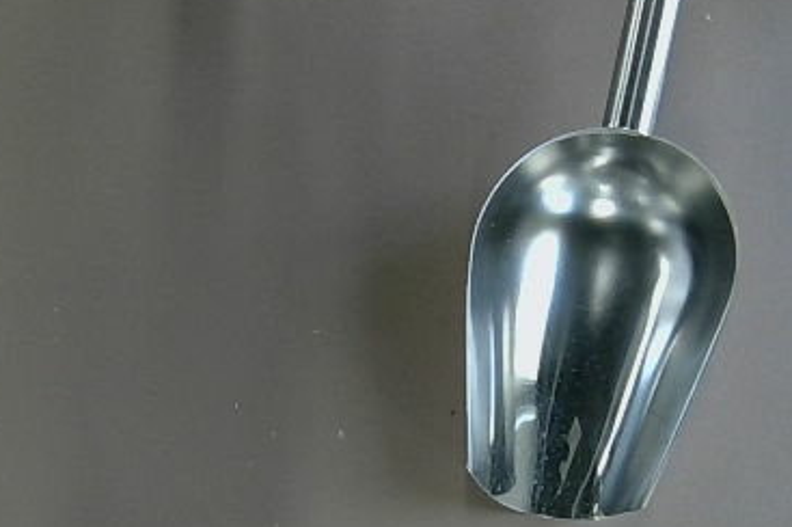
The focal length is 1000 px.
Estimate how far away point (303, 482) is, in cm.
39.8
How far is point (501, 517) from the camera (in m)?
0.396
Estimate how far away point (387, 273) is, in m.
0.401
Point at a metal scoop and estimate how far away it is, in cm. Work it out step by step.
Position in the image: (601, 253)
Edge pixels: (488, 199), (724, 199)
Size in the image = 724 - 488 = 236 px
Real size ≈ 8.3 cm
Distance from the camera = focal length * real size / size in the image = 1000 * 8.3 / 236 = 35.2 cm
